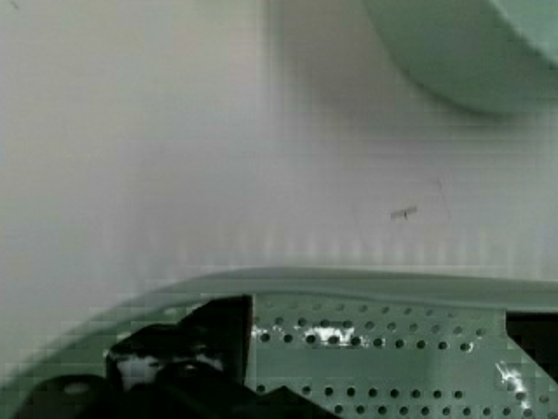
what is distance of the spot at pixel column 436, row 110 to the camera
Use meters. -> Approximately 0.212 meters.
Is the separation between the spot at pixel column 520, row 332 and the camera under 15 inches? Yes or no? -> Yes.
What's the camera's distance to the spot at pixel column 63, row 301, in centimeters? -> The spot at pixel column 63, row 301 sits about 19.8 centimeters away.
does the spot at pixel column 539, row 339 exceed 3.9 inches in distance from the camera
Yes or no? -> Yes.
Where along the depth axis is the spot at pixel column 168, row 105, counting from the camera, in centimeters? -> Approximately 20.0 centimeters.
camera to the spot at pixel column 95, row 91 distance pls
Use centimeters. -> Around 19.8 centimeters.
